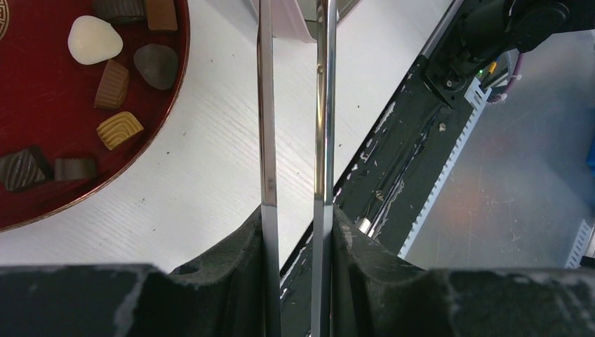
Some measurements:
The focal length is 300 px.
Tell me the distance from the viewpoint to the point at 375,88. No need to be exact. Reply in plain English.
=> The point at 375,88 sits about 349 millimeters away.
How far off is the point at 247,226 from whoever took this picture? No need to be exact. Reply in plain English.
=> Close to 108 millimeters.
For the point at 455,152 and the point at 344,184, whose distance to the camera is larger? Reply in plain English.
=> The more distant is the point at 455,152.
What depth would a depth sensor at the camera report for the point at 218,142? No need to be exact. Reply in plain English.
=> 275 millimeters.
